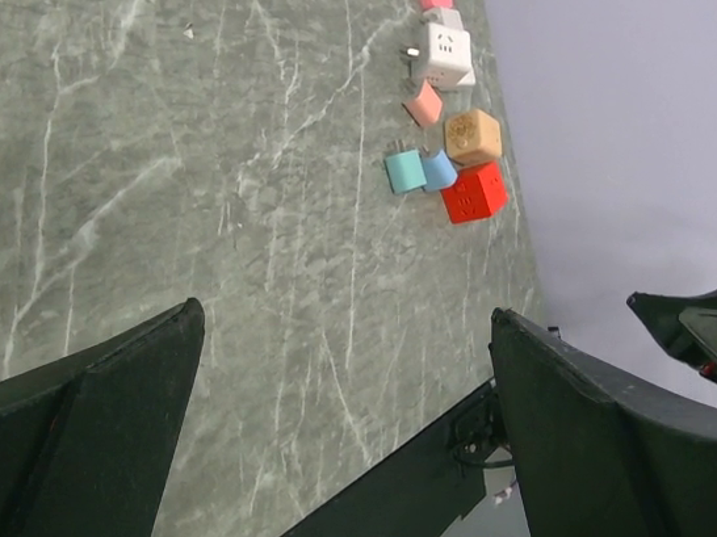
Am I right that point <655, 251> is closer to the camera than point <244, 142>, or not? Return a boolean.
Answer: false
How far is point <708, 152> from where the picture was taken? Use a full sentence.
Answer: From the lens, point <708, 152> is about 71.8 cm away.
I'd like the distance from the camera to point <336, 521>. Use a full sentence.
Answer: The range from the camera to point <336, 521> is 46.4 cm.
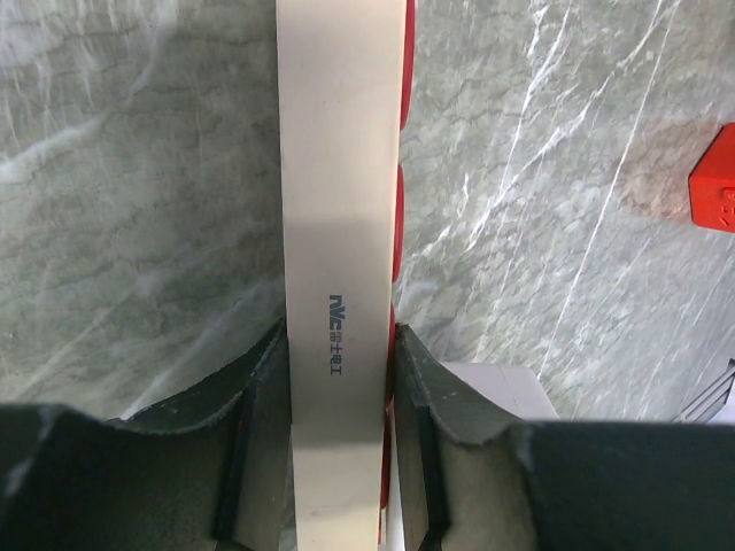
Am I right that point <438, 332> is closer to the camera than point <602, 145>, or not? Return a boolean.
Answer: true
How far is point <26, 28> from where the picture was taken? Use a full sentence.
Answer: From the lens, point <26, 28> is about 10.2 cm away.
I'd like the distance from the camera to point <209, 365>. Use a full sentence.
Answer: The range from the camera to point <209, 365> is 15.5 cm.
